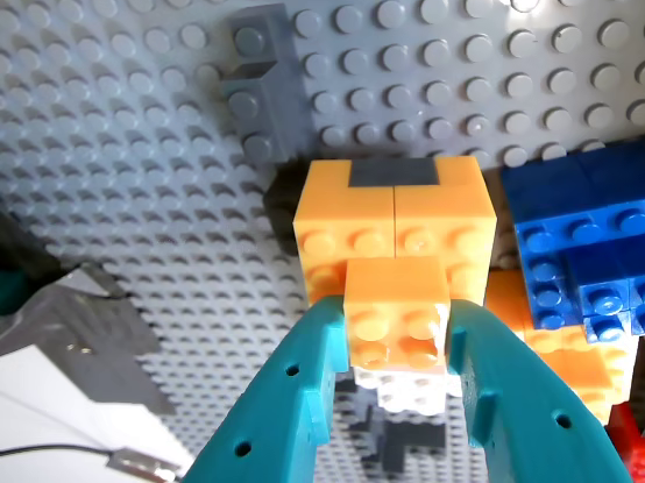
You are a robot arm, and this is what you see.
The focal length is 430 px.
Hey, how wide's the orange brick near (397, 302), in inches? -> around 0.7 in
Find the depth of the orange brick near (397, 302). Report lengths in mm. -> around 69 mm
